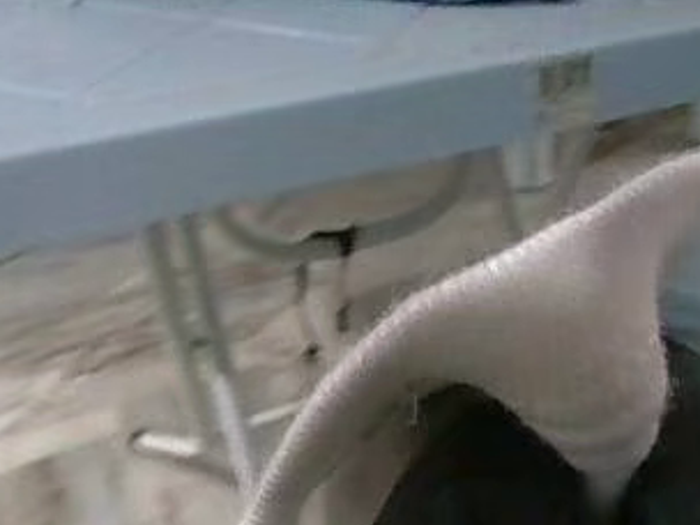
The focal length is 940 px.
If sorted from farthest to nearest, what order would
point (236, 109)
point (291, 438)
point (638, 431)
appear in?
1. point (236, 109)
2. point (291, 438)
3. point (638, 431)

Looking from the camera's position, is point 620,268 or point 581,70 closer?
point 620,268

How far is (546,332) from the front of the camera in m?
0.065

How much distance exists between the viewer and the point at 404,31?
0.489m

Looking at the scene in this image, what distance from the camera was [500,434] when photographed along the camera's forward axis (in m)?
0.066

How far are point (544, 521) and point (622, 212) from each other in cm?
2.5

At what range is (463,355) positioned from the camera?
69mm

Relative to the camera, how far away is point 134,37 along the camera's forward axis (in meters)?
0.523

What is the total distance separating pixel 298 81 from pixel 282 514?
0.373m

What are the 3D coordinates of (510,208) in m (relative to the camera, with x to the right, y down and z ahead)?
(0.170, -0.057, 0.982)

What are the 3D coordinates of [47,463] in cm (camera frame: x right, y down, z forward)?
(-38.6, 26.3, 128.3)

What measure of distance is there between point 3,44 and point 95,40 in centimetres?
5.1

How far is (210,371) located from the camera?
98.5 cm

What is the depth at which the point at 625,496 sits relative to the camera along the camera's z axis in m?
0.062

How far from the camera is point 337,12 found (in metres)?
0.524

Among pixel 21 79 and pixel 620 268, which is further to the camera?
pixel 21 79

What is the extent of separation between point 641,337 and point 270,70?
16.33 inches

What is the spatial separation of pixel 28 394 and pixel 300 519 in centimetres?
141.1

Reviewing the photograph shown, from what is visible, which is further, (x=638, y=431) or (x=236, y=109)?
(x=236, y=109)

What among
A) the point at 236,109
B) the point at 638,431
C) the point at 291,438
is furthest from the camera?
the point at 236,109

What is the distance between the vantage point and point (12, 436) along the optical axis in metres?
1.343

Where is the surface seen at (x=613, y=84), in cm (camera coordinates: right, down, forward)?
(13.4, -9.1, 46.6)
